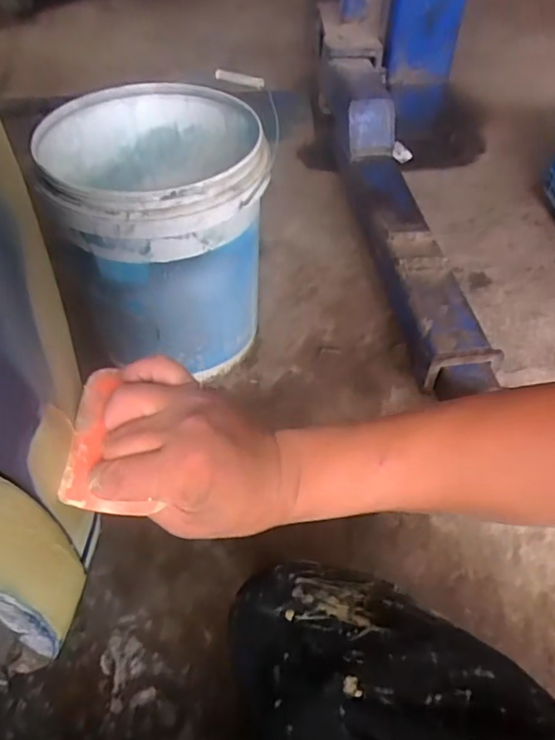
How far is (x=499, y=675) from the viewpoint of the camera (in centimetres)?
40.1

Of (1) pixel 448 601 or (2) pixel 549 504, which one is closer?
(2) pixel 549 504

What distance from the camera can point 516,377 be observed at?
92.8cm

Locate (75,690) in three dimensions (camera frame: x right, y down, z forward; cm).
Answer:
(-22.7, 36.0, 65.1)

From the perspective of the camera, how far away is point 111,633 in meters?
0.69

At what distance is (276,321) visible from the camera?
1.03 meters

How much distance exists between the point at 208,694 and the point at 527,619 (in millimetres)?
371

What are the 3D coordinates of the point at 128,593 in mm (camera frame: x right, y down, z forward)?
(-185, 277, 720)

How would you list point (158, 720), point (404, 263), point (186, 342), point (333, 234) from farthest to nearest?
1. point (333, 234)
2. point (404, 263)
3. point (186, 342)
4. point (158, 720)

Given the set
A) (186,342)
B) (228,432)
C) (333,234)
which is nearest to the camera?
(228,432)

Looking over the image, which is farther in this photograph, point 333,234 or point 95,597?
point 333,234

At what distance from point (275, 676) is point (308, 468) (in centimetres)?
20.4

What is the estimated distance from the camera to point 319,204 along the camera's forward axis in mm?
1244

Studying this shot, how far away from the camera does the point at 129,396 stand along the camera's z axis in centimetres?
34.9

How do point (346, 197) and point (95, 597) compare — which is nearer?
point (95, 597)

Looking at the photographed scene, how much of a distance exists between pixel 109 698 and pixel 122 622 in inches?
3.21

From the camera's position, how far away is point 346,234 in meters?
1.17

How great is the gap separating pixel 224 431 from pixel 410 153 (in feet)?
3.80

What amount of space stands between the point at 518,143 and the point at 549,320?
59.8cm

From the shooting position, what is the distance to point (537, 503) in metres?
0.35

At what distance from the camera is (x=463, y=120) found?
1332mm

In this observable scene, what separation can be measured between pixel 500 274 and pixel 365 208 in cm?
29.3

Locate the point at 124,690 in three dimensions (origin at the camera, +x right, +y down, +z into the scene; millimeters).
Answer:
(-172, 359, 651)
